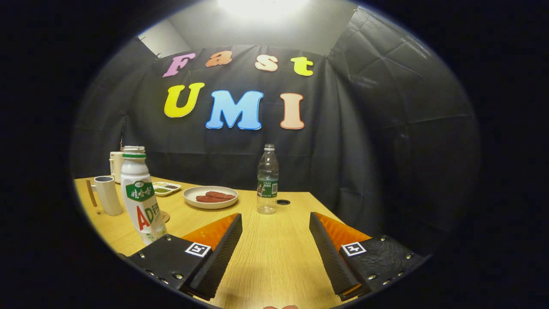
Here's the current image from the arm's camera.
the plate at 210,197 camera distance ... 43.0 centimetres
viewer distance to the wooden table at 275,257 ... 17.9 centimetres
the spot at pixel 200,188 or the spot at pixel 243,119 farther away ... the spot at pixel 243,119
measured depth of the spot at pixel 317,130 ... 89.1 centimetres
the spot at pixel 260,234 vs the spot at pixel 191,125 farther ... the spot at pixel 191,125
